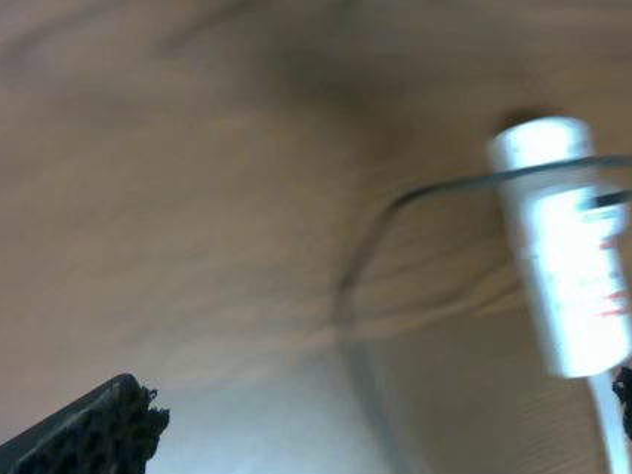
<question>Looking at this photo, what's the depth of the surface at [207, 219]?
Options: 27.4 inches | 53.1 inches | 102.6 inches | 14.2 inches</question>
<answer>14.2 inches</answer>
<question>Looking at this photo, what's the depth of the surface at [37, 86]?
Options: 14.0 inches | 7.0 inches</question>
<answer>14.0 inches</answer>
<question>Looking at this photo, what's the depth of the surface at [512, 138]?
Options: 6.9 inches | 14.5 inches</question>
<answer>14.5 inches</answer>
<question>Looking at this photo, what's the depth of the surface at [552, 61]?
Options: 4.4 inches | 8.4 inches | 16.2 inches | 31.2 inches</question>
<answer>16.2 inches</answer>
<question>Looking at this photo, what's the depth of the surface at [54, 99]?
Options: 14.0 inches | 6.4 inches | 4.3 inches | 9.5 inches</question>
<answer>14.0 inches</answer>
